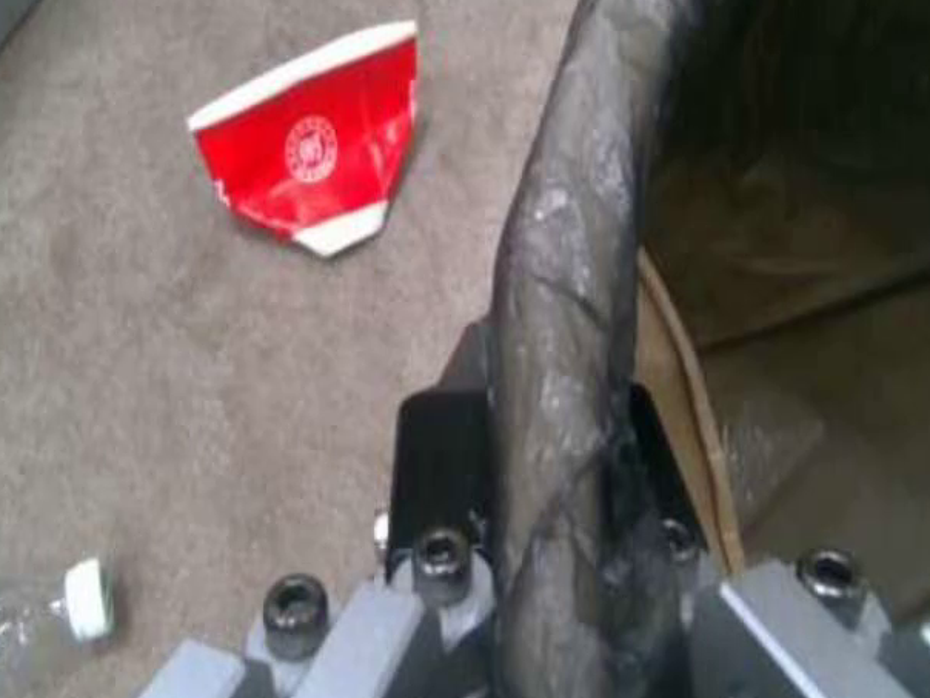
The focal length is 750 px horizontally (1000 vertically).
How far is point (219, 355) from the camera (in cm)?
50.5
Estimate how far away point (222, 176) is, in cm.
50.7
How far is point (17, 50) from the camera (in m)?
0.622
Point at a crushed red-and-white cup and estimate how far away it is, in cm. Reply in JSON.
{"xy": [302, 148], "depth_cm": 51.9}
